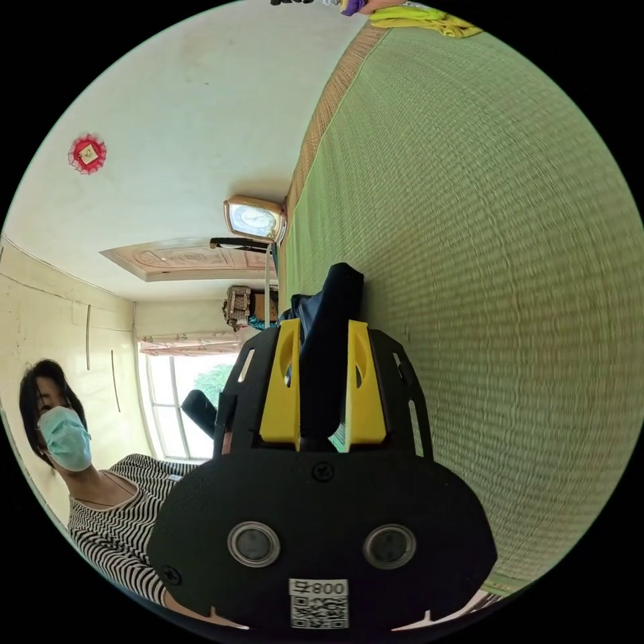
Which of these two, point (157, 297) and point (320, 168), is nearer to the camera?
point (320, 168)

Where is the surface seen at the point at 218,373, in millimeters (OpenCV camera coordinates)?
(-2456, 1015, 3835)

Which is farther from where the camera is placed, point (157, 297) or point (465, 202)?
point (157, 297)

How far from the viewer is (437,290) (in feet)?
0.52

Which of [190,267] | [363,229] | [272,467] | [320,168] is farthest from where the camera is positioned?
[190,267]

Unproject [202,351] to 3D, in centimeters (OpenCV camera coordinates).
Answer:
(-265.3, 50.3, 355.8)

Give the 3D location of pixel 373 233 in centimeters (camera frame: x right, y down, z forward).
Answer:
(6.9, -14.2, 26.0)

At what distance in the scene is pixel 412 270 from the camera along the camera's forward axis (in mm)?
189

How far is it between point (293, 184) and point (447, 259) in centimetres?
110.2

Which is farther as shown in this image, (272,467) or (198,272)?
(198,272)

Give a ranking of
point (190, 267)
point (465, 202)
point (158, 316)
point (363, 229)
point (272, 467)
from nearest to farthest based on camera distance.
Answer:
point (272, 467), point (465, 202), point (363, 229), point (190, 267), point (158, 316)

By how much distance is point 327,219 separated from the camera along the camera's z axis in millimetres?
443

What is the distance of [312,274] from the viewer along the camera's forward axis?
589 mm

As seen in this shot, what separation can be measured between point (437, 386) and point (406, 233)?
16.9 cm

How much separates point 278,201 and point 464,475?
58.92 inches

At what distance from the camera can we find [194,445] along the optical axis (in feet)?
11.64

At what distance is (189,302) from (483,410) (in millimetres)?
4619

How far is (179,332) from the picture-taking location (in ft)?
11.18

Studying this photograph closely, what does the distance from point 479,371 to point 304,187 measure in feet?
2.81

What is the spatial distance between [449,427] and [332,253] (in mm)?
400

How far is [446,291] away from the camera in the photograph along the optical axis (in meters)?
0.15

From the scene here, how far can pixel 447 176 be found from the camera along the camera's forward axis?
4.87 inches

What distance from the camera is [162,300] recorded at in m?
3.25
